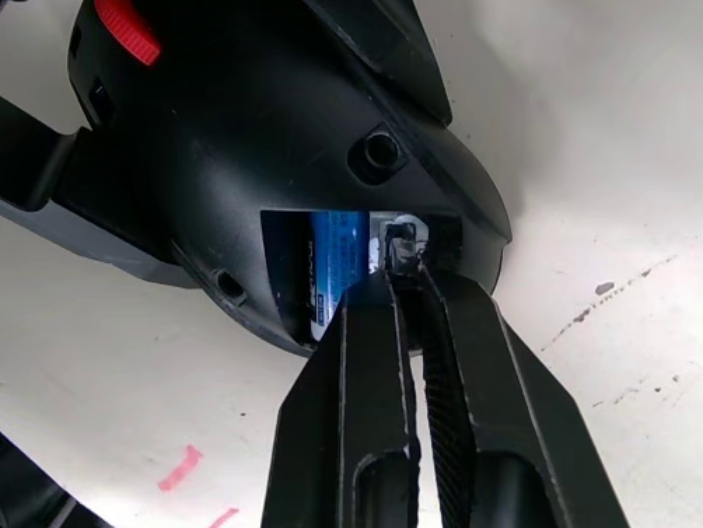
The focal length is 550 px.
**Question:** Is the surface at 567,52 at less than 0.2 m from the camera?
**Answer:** Yes.

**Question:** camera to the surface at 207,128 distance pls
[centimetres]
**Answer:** Approx. 10 cm.

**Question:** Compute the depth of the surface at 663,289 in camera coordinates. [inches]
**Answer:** Approx. 5 in.

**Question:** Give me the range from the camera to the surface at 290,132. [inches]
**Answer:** Approx. 4 in.

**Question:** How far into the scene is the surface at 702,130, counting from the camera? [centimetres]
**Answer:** Approx. 11 cm.

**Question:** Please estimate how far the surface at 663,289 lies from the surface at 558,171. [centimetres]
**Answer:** Approx. 4 cm.

